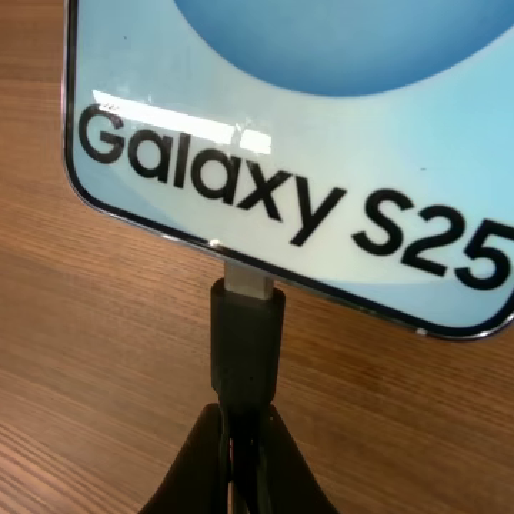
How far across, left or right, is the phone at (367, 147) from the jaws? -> Looks like 1.6 centimetres right.
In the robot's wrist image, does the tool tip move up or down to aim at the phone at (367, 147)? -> In the picture, up.
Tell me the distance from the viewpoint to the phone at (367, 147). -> It's 5.8 centimetres away.
